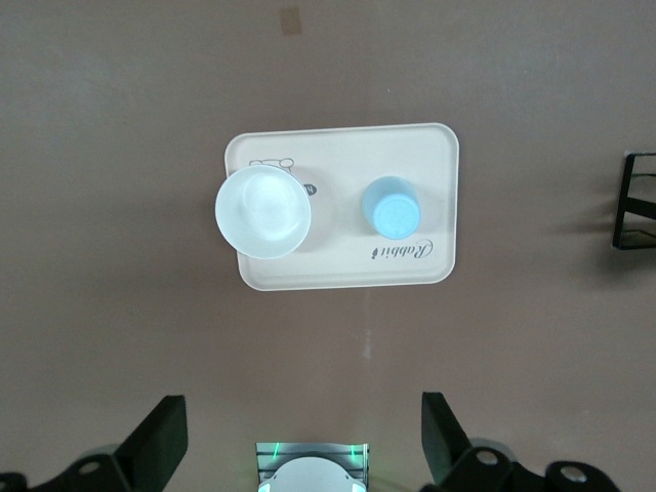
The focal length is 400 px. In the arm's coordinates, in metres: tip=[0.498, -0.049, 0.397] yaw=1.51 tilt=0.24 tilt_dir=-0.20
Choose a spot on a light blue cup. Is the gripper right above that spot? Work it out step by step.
Light blue cup: pixel (391, 205)
Going straight down, the gripper lands at: (332, 202)
Offset right in the picture ≈ 0.068 m
Offset up in the picture ≈ 0.016 m
Picture right, in the arm's axes = (cos(yaw), sin(yaw)) = (cos(1.51), sin(1.51)) = (0.061, 0.998)
Picture up, in the arm's axes = (-sin(yaw), cos(yaw)) = (-0.998, 0.061)
Move = offset right · picture right + offset up · picture up = 0.068 · (0.061, 0.998) + 0.016 · (-0.998, 0.061) = (-0.012, 0.069) m
New position = tip + move = (0.498, -0.049) + (-0.012, 0.069) = (0.486, 0.020) m
Distance to move = √((-0.012)² + 0.069²) = 0.070 m
Lined up (within 0.02 m)? 0.070 ≥ 0.02, so no
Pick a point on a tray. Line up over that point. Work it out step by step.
Tray: pixel (342, 253)
Going straight down, the gripper lands at: (332, 202)
Offset right in the picture ≈ 0.013 m
Offset up in the picture ≈ -0.073 m
Picture right, in the arm's axes = (cos(yaw), sin(yaw)) = (cos(1.51), sin(1.51)) = (0.061, 0.998)
Picture up, in the arm's axes = (-sin(yaw), cos(yaw)) = (-0.998, 0.061)
Move = offset right · picture right + offset up · picture up = 0.013 · (0.061, 0.998) + (-0.073) · (-0.998, 0.061) = (0.074, 0.009) m
New position = tip + move = (0.498, -0.049) + (0.074, 0.009) = (0.572, -0.040) m
Distance to move = √(0.074² + 0.009²) = 0.075 m
Already lined up (within 0.02 m)? 0.075 ≥ 0.02, so no
